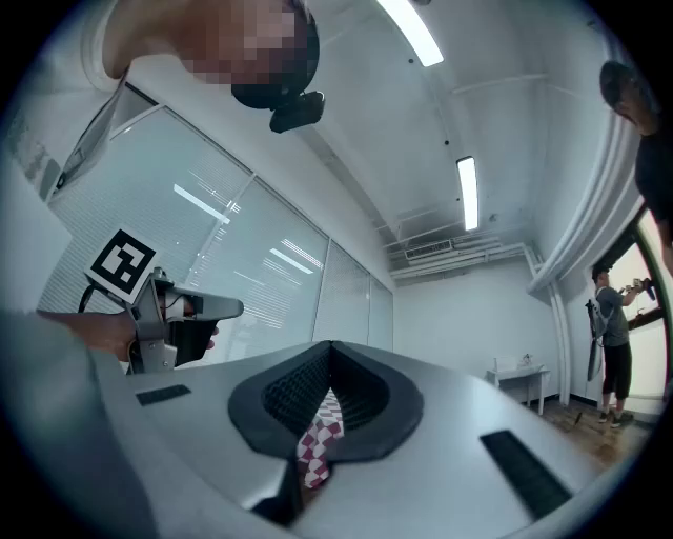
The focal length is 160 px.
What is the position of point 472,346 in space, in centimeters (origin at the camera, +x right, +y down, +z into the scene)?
(247.4, 146.4, 219.0)

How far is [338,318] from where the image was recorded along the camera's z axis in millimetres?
1775

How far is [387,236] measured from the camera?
3480 mm

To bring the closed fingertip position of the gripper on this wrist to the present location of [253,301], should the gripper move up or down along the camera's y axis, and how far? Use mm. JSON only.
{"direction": "down", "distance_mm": 208}

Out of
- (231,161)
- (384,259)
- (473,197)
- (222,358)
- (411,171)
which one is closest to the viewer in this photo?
(222,358)

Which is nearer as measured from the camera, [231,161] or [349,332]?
[231,161]

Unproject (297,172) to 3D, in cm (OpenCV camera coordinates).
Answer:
(-48.0, -114.0, 172.7)

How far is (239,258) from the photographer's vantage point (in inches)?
42.11

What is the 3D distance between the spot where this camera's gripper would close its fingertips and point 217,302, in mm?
158

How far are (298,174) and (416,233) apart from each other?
103.91 inches

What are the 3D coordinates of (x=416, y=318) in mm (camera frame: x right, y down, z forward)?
(1697, 1101, 3080)

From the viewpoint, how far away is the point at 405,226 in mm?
3076

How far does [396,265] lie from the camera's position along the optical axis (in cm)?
371.2

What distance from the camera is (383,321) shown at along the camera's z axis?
275.5cm

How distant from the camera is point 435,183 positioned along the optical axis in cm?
212.3

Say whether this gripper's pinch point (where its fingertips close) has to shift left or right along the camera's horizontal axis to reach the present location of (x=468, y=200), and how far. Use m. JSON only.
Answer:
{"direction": "right", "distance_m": 1.691}

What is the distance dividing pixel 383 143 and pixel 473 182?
1251 mm

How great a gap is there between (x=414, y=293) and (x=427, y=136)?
2.977 metres

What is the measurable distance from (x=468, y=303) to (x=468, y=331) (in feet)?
1.760

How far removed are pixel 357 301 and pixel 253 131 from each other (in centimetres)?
245.5

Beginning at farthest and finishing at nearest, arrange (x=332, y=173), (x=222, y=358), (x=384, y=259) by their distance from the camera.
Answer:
(x=384, y=259) > (x=332, y=173) > (x=222, y=358)

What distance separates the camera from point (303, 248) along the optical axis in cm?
159.7

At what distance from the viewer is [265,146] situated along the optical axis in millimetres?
1408

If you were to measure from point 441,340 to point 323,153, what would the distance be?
3885 mm

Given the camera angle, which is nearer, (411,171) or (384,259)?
(411,171)

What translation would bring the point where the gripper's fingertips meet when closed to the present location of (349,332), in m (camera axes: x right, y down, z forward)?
(0.165, 0.762, 1.782)

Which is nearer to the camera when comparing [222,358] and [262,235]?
[222,358]
